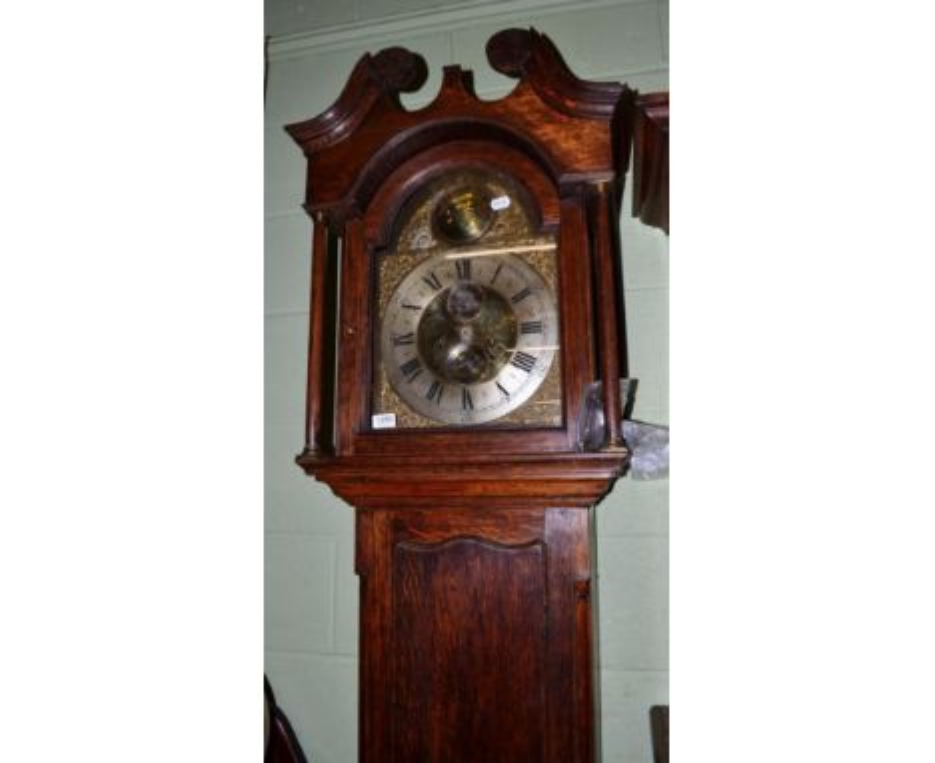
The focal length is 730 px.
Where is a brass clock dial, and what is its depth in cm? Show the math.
Position in the image: (468, 336)
Endpoints: (396, 392), (542, 280)
Apparent size = sqrt((542 - 396)^2 + (392 - 280)^2) = 184 px
True size ≈ 30.0 cm
Depth = focal length * true size / apparent size = 730 * 30.0 / 184 = 119.0 cm
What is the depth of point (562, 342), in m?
1.130
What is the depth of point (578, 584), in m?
1.075
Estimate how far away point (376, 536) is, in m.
1.150
